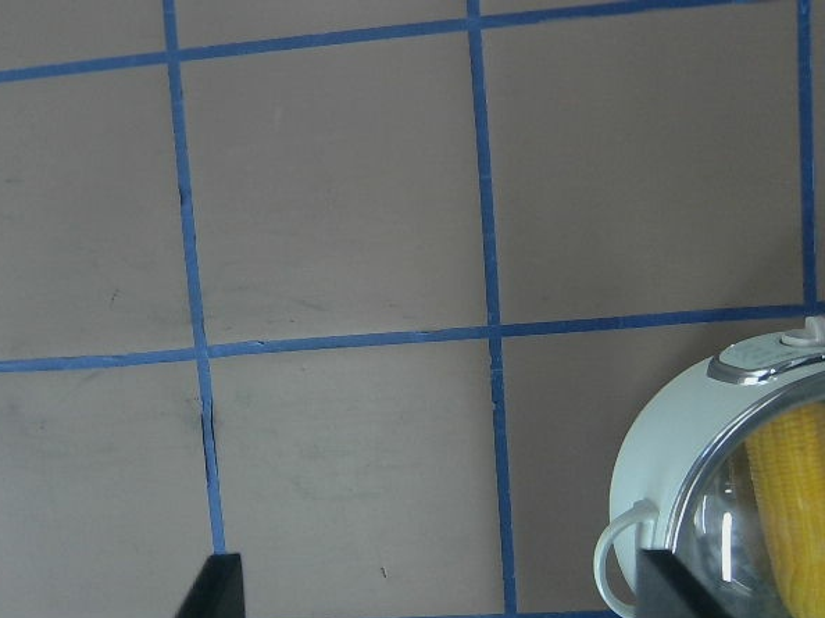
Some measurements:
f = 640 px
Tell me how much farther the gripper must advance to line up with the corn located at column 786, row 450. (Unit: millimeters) About 247 millimeters.
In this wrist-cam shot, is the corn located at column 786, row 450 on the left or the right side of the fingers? Right.
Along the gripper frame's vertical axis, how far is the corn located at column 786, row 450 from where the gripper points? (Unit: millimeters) Down: 43 millimeters.
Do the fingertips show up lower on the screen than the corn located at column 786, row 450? Yes.
